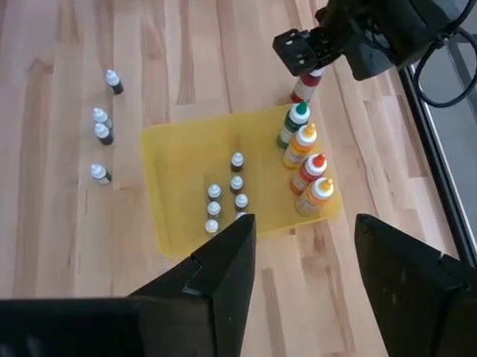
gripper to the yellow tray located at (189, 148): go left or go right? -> left
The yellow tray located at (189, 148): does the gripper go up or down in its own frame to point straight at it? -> down
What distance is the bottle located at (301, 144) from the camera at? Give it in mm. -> approximately 460 mm
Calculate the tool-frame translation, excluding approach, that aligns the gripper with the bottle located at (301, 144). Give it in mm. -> 18 mm to the right, then 63 mm down
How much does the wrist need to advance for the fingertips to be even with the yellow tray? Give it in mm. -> approximately 406 mm
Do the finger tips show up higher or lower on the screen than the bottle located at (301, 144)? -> lower
